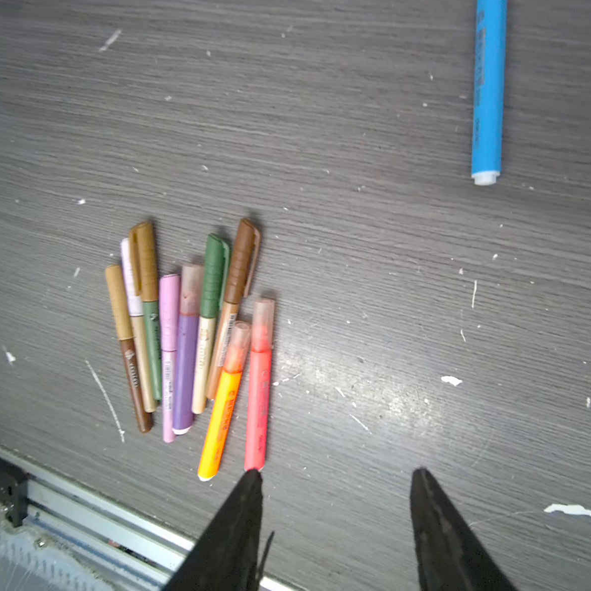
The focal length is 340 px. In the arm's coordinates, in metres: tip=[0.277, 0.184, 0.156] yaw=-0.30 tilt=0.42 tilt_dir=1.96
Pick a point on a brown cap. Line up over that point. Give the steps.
Brown cap: pixel (247, 234)
Spot straight below the gripper: (405, 339)
Error right in the image ≈ -0.111 m
Error up in the image ≈ 0.067 m
Image right, in the arm's axes = (cos(yaw), sin(yaw)) = (cos(-0.30), sin(-0.30)) = (0.955, -0.296)
Image up, in the arm's axes = (-sin(yaw), cos(yaw)) = (0.296, 0.955)
Move = error right × image right + error up × image up = -0.111 × (0.955, -0.296) + 0.067 × (0.296, 0.955) = (-0.086, 0.097) m
New position = tip + move = (0.277, 0.184) + (-0.086, 0.097) = (0.191, 0.281) m
Length of the move = √((-0.086)² + 0.097²) = 0.130 m
Lined up before the move (within 0.02 m)? 0.130 ≥ 0.02, so no
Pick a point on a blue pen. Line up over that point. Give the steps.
Blue pen: pixel (482, 169)
Spot straight below the gripper: (405, 339)
Error right in the image ≈ 0.042 m
Error up in the image ≈ 0.101 m
Image right, in the arm's axes = (cos(yaw), sin(yaw)) = (cos(-0.30), sin(-0.30)) = (0.955, -0.296)
Image up, in the arm's axes = (-sin(yaw), cos(yaw)) = (0.296, 0.955)
Move = error right × image right + error up × image up = 0.042 × (0.955, -0.296) + 0.101 × (0.296, 0.955) = (0.070, 0.084) m
New position = tip + move = (0.277, 0.184) + (0.070, 0.084) = (0.347, 0.268) m
Length of the move = √(0.070² + 0.084²) = 0.109 m
Lined up before the move (within 0.02 m)? 0.109 ≥ 0.02, so no
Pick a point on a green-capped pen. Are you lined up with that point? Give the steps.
Green-capped pen: pixel (217, 248)
Spot straight below the gripper: (405, 339)
Error right in the image ≈ -0.137 m
Error up in the image ≈ 0.058 m
Image right, in the arm's axes = (cos(yaw), sin(yaw)) = (cos(-0.30), sin(-0.30)) = (0.955, -0.296)
Image up, in the arm's axes = (-sin(yaw), cos(yaw)) = (0.296, 0.955)
Move = error right × image right + error up × image up = -0.137 × (0.955, -0.296) + 0.058 × (0.296, 0.955) = (-0.114, 0.096) m
New position = tip + move = (0.277, 0.184) + (-0.114, 0.096) = (0.163, 0.280) m
Length of the move = √((-0.114)² + 0.096²) = 0.149 m
Lined up (within 0.02 m)? 0.149 ≥ 0.02, so no
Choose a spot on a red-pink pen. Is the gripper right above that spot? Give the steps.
Red-pink pen: pixel (261, 347)
Spot straight below the gripper: (405, 339)
Error right in the image ≈ -0.105 m
Error up in the image ≈ -0.009 m
Image right, in the arm's axes = (cos(yaw), sin(yaw)) = (cos(-0.30), sin(-0.30)) = (0.955, -0.296)
Image up, in the arm's axes = (-sin(yaw), cos(yaw)) = (0.296, 0.955)
Move = error right × image right + error up × image up = -0.105 × (0.955, -0.296) + (-0.009) × (0.296, 0.955) = (-0.103, 0.022) m
New position = tip + move = (0.277, 0.184) + (-0.103, 0.022) = (0.174, 0.206) m
Length of the move = √((-0.103)² + 0.022²) = 0.105 m
Lined up (within 0.02 m)? 0.105 ≥ 0.02, so no
